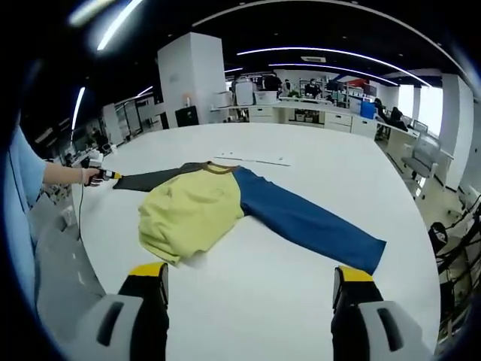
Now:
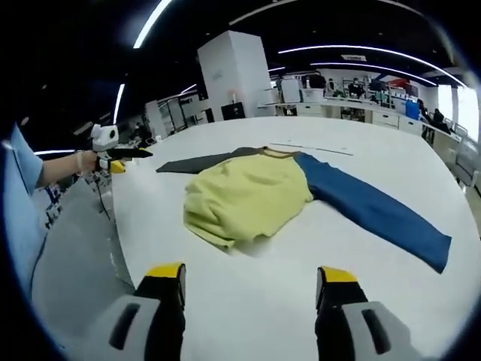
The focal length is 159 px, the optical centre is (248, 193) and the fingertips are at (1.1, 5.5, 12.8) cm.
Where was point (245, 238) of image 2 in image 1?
[186, 255]
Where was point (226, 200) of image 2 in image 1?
[171, 220]
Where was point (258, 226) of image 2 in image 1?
[196, 243]
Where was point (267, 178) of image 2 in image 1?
[205, 197]
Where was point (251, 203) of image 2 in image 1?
[191, 222]
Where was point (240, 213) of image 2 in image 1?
[182, 233]
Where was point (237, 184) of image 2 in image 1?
[180, 205]
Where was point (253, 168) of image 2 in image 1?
[194, 187]
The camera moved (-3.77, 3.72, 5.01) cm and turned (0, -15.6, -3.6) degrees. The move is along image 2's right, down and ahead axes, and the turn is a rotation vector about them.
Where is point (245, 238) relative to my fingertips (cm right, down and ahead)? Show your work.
Same point in image 1: (186, 255)
Lens distortion: too large to triangulate
Estimated depth ~ 20.5 cm
Right of the camera ~ -0.3 cm
Down from the camera ~ 6.1 cm
From the fingertips = (right, down, depth) - fingertips = (-0.3, 6.1, 20.5) - (1.1, 5.5, 12.8) = (-1.4, 0.6, 7.7) cm
Between the fingers? no
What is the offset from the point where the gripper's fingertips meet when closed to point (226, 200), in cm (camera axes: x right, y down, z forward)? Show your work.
Same point in image 1: (171, 220)
Lens distortion: too large to triangulate
Estimated depth ~ 27.2 cm
Right of the camera = (x - centre x) * depth / focal length = (226 - 248) * 27.2 / 159 = -3.8 cm
Down from the camera = (y - centre y) * depth / focal length = (200 - 193) * 27.2 / 159 = 1.2 cm
From the fingertips = (right, down, depth) - fingertips = (-3.8, 1.2, 27.2) - (1.1, 5.5, 12.8) = (-4.9, -4.3, 14.4) cm
Between the fingers? no
